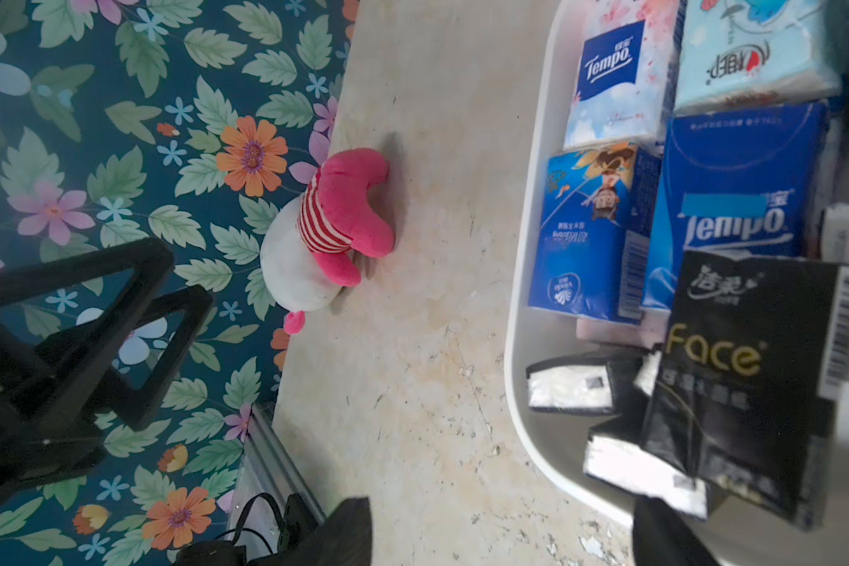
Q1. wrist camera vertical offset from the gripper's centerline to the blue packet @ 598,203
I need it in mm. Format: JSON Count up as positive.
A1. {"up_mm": 32}

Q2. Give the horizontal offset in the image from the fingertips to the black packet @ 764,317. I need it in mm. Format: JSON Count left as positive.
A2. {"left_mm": -76}

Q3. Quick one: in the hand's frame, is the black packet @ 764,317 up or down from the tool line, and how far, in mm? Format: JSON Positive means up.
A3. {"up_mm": 27}

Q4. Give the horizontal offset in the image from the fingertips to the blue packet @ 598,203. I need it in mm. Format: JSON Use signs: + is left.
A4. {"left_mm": -49}

